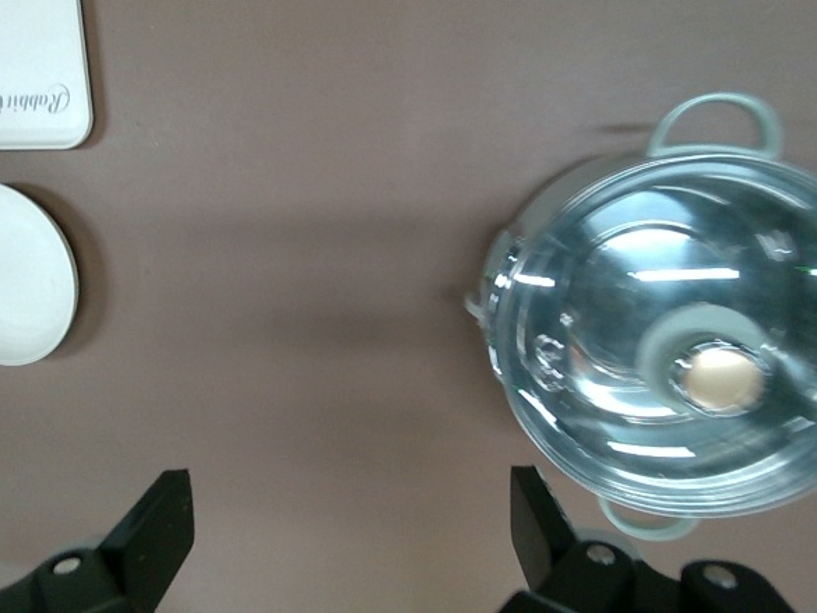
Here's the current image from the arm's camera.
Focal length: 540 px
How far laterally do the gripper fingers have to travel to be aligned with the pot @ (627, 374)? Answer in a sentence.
It comes to 7.7 in right.
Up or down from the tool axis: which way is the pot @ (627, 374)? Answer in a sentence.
The gripper should go down.
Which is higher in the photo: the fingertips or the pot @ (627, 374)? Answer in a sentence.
The pot @ (627, 374) is higher in the photo.
